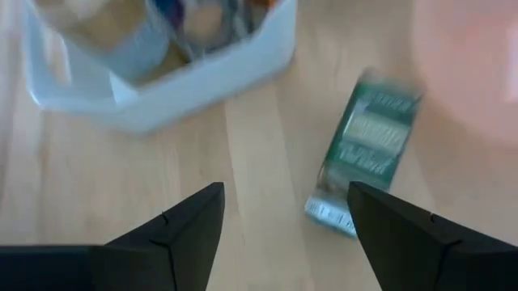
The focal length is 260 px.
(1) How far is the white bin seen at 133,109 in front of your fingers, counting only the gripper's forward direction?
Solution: 9.9 centimetres.
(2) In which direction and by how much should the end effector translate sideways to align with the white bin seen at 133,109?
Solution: 10.6 centimetres to the left.
